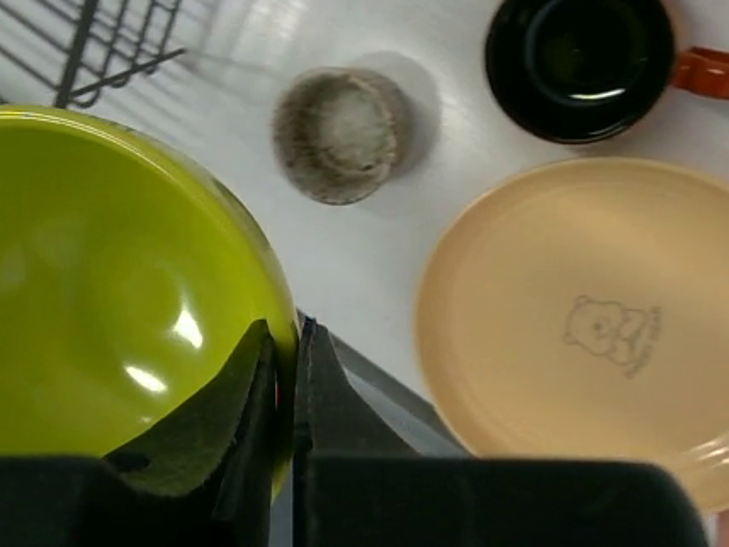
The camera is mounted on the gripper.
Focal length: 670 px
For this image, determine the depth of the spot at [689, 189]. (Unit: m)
Roughly 0.316 m.

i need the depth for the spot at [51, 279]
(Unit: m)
Roughly 0.178 m.

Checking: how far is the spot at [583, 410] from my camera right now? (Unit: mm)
Roughly 387 mm.

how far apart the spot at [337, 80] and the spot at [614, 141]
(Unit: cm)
Roughly 14.3 cm.

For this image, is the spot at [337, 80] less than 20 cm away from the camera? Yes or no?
No.

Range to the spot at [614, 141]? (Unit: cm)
Roughly 33.4 cm.

